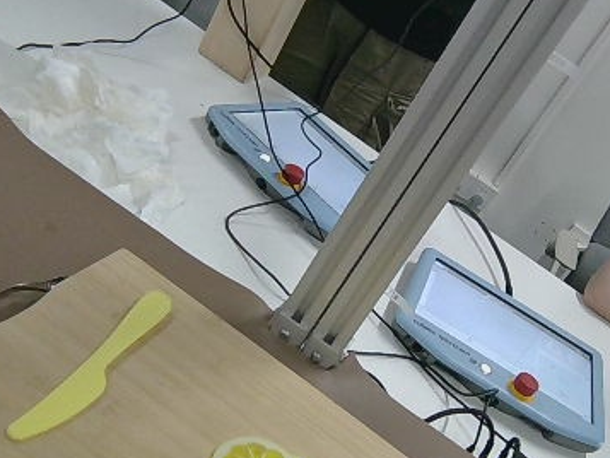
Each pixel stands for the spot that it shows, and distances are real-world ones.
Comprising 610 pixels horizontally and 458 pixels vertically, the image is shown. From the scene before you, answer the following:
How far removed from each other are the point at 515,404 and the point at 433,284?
0.665ft

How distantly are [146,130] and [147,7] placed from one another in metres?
0.472

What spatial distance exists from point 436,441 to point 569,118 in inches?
76.98

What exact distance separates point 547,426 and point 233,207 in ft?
1.527

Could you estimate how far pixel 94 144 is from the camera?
899mm

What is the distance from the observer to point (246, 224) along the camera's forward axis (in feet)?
3.249

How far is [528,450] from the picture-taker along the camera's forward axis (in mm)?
882

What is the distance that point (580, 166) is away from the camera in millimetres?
2445

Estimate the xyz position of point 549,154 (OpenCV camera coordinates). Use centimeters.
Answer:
(78.0, -23.9, 246.8)

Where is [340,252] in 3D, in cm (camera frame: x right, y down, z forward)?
(2.8, 1.8, 61.9)

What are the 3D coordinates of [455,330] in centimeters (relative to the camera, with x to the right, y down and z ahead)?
(18.8, 12.7, 97.2)

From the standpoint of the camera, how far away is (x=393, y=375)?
882 mm

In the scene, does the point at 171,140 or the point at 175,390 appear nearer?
the point at 175,390

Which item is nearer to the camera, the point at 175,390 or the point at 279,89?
the point at 175,390

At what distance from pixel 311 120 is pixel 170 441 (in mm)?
801

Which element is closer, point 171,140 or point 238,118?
point 171,140

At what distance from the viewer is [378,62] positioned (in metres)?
1.600

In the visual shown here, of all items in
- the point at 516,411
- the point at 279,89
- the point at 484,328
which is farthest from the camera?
the point at 279,89

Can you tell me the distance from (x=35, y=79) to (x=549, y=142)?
1872 mm

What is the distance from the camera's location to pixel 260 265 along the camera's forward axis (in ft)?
3.067

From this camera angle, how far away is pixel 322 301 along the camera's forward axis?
0.640 metres

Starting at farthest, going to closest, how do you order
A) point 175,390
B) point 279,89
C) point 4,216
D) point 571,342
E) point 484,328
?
1. point 279,89
2. point 571,342
3. point 484,328
4. point 4,216
5. point 175,390

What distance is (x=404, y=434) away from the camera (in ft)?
2.099
